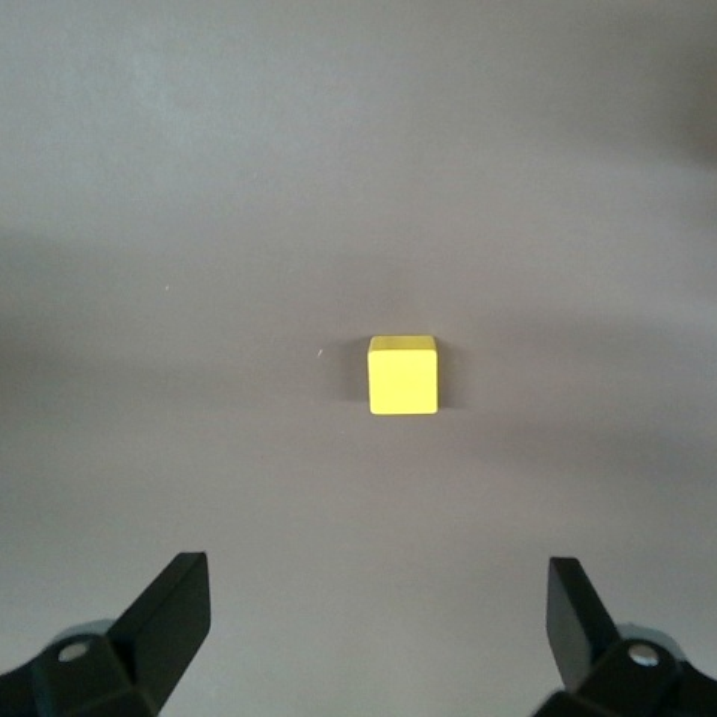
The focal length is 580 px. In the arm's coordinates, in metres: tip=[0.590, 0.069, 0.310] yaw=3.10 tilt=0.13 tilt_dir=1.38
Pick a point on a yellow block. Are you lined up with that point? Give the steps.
Yellow block: pixel (404, 362)
Where the gripper would land: (410, 355)
Gap right in the picture: about -0.005 m
Gap up in the picture: about -0.005 m
Picture right, in the arm's axes = (cos(yaw), sin(yaw)) = (cos(3.10), sin(3.10)) = (-0.999, 0.042)
Picture up, in the arm's axes = (-sin(yaw), cos(yaw)) = (-0.042, -0.999)
Move = gap right * picture right + gap up * picture up = -0.005 * (-0.999, 0.042) + (-0.005) * (-0.042, -0.999) = (0.005, 0.005) m
New position = tip + move = (0.590, 0.069) + (0.005, 0.005) = (0.595, 0.074) m
Distance to move = sqrt(0.005^2 + 0.005^2) = 0.007 m
Lined up (within 0.02 m)? 0.007 < 0.02, so yes
